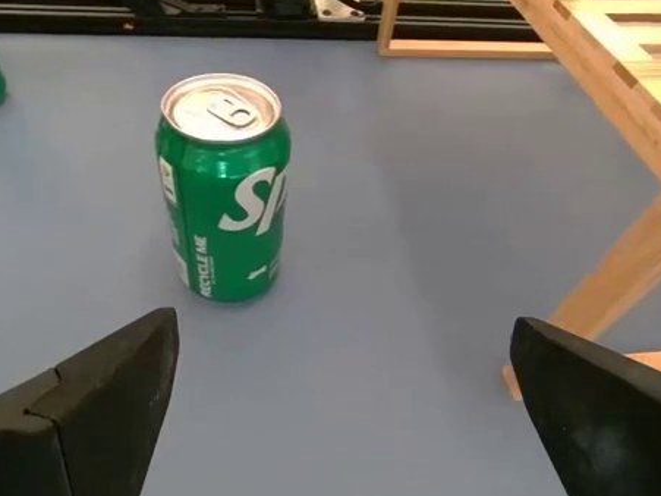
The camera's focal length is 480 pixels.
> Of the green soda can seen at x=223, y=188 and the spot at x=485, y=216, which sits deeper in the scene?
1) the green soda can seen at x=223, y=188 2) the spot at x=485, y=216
2
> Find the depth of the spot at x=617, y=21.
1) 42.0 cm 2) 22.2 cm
2
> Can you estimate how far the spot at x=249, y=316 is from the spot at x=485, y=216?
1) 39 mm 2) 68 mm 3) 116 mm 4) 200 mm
4
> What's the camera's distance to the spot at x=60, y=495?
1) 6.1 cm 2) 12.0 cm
1
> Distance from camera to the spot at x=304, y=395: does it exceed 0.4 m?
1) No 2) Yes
1
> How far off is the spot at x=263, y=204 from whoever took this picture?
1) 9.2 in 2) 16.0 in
1
